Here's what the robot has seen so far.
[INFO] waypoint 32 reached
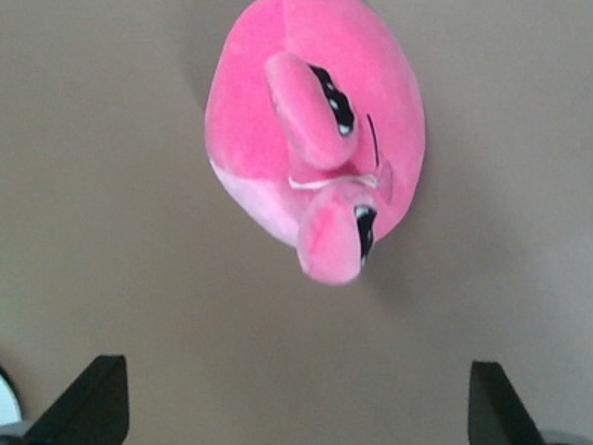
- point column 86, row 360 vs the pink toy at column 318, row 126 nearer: The pink toy at column 318, row 126
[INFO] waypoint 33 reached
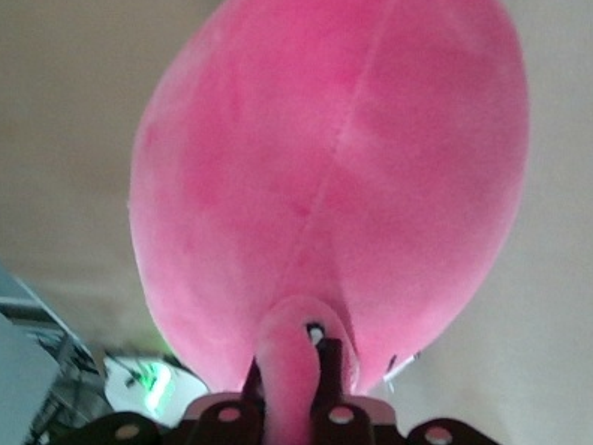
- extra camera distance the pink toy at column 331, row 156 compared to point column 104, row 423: 3.8cm
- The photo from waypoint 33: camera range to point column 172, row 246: 16.8cm
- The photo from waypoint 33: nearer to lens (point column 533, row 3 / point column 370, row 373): Point column 370, row 373
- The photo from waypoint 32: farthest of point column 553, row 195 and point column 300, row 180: Point column 553, row 195
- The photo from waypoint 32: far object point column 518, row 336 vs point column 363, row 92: Point column 518, row 336
